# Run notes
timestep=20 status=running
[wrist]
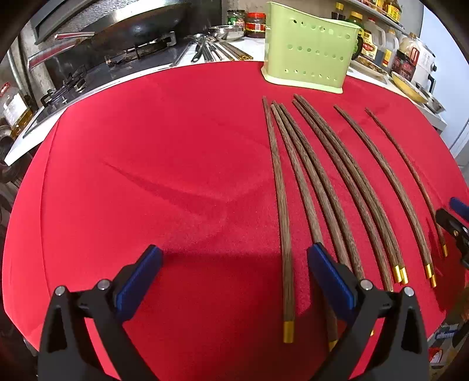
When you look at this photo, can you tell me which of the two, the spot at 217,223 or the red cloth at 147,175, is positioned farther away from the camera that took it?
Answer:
The red cloth at 147,175 is the farther one.
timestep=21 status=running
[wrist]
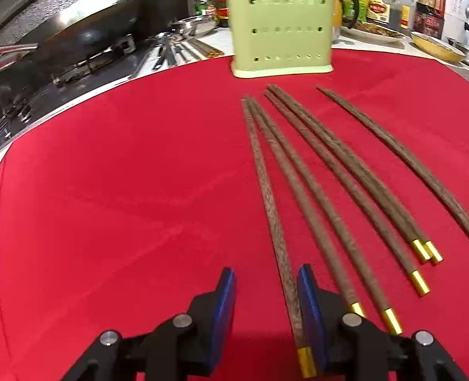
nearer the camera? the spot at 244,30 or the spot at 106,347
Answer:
Closer: the spot at 106,347
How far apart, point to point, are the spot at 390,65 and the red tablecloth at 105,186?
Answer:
I get 18.2 in.
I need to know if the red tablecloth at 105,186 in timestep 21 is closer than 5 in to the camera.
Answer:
no
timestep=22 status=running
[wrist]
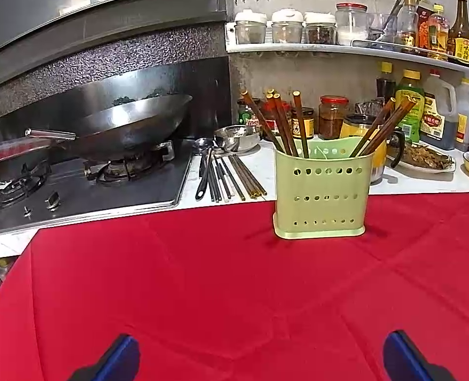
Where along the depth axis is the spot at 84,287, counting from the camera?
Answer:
Approximately 15.1 in.
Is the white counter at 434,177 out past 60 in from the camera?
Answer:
no
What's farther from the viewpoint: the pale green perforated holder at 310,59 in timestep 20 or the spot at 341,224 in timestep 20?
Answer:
The pale green perforated holder at 310,59 in timestep 20 is deeper.
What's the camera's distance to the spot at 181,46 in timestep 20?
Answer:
That's 15.5 in.
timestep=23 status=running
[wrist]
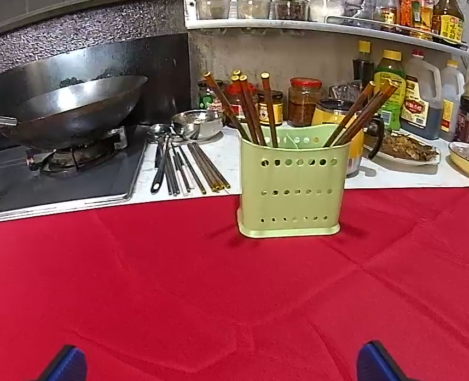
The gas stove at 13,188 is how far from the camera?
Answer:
Depth: 24.0 in.
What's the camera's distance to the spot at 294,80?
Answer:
The camera is 33.5 in from the spot at 294,80.
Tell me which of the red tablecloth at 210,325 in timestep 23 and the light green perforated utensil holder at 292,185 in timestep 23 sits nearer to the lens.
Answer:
The red tablecloth is in front.
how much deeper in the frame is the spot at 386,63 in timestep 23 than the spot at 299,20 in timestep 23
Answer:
4.5 in behind.
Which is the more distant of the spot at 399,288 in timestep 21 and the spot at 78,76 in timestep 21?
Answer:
The spot at 78,76 in timestep 21 lies farther out.
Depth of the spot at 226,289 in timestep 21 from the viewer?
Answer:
It's 3.9 in away.
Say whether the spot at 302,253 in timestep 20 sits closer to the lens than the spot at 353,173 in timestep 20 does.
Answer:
yes
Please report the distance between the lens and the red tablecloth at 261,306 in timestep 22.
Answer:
12.9 in from the camera.
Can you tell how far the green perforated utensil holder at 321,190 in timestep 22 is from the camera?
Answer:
That's 16.0 in.
